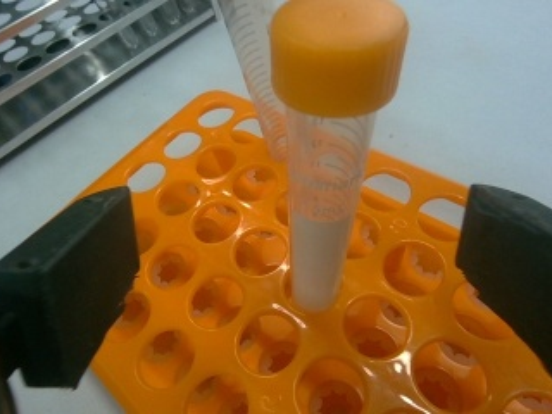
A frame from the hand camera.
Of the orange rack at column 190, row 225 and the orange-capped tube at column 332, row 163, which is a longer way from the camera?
Between the orange rack at column 190, row 225 and the orange-capped tube at column 332, row 163, the object deeper in the scene is the orange rack.
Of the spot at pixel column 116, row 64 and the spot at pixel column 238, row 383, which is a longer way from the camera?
Between the spot at pixel column 116, row 64 and the spot at pixel column 238, row 383, the object deeper in the scene is the spot at pixel column 116, row 64.
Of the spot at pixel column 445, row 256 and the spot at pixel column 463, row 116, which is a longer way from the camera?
Between the spot at pixel column 445, row 256 and the spot at pixel column 463, row 116, the object deeper in the scene is the spot at pixel column 463, row 116.
